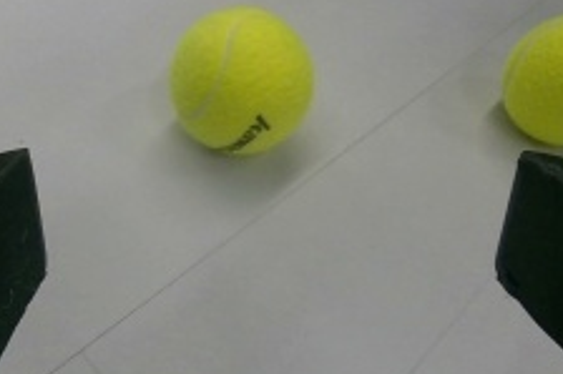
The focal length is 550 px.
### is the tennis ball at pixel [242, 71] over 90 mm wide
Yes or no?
no

